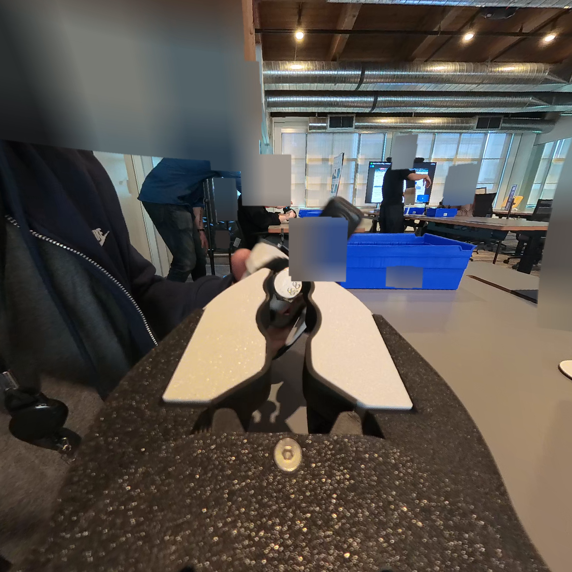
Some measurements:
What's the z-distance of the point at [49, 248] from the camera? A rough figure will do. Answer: about 0.2 m
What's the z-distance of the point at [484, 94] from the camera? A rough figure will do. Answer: about 4.5 m
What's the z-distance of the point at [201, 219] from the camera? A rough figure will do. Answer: about 1.9 m
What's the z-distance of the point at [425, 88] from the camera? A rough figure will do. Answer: about 4.1 m
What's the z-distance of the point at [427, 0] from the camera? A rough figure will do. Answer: about 2.1 m
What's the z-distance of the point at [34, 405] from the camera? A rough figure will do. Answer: about 0.2 m
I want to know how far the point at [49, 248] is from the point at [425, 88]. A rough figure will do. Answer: about 5.8 m
